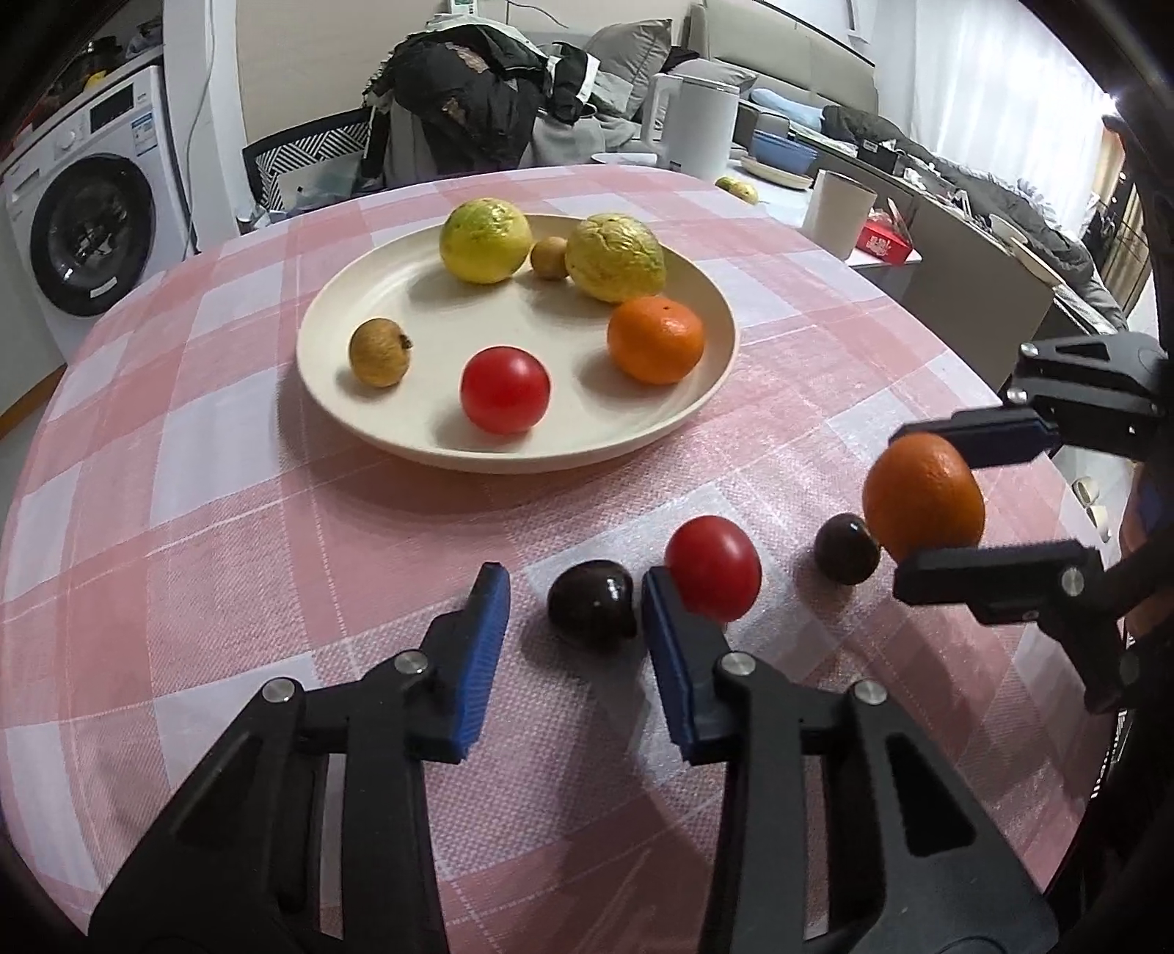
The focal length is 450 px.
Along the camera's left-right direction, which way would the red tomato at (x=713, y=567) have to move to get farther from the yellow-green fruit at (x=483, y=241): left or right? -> right
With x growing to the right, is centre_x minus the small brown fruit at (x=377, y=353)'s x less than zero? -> no
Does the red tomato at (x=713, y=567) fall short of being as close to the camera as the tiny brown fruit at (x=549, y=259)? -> no
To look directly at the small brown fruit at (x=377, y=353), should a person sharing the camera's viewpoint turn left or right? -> left
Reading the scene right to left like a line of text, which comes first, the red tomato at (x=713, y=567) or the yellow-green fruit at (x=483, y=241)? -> the red tomato
